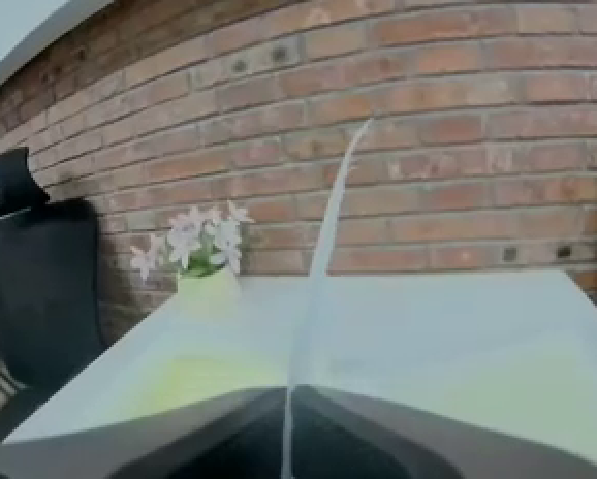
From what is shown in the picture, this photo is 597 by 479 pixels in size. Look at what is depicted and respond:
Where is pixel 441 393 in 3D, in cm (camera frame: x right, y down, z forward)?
(16.9, 18.2, 33.1)

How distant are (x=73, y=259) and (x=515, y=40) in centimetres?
113.5

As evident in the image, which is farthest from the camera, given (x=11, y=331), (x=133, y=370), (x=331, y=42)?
(x=11, y=331)

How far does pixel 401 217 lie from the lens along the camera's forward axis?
564mm

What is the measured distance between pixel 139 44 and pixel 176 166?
0.299m

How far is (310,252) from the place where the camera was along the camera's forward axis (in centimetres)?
64.4

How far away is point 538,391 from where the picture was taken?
29.9 centimetres

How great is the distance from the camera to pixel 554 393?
0.946ft

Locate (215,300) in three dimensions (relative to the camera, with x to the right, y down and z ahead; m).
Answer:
(-0.155, 0.115, 0.568)

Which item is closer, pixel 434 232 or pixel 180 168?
pixel 434 232

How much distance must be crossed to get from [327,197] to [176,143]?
358 millimetres

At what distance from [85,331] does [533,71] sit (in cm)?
120.0

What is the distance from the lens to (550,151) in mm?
442

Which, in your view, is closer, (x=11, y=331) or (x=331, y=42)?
(x=331, y=42)

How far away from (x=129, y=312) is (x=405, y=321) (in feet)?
2.758

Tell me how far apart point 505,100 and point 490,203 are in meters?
0.180

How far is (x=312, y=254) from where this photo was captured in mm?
644

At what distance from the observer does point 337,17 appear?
1.542 ft

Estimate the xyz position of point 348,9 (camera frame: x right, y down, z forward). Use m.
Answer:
(0.087, -0.396, 0.460)

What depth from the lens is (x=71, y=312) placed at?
77.2 centimetres

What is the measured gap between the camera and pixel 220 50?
0.548m

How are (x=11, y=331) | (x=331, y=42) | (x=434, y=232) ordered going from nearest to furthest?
(x=331, y=42)
(x=434, y=232)
(x=11, y=331)

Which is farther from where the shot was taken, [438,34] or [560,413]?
[438,34]
